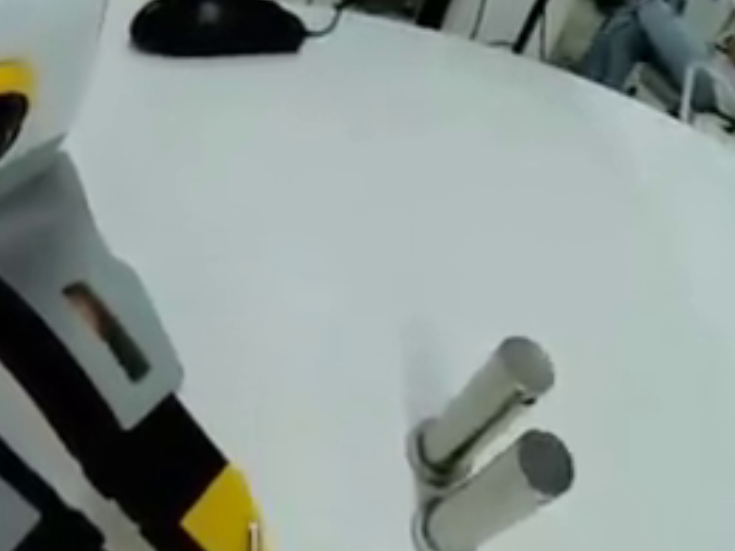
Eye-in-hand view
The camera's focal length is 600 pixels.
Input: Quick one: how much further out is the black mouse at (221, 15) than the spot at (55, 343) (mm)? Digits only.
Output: 225
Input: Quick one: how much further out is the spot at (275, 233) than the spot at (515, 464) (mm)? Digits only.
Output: 114
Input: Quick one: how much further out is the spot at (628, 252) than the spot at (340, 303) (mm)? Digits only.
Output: 106
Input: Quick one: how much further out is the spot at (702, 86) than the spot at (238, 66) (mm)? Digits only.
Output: 1439
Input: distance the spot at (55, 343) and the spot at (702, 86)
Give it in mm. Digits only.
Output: 2214
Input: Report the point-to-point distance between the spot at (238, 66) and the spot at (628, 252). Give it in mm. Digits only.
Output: 260
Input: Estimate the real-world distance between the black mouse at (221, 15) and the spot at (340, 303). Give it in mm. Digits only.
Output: 210
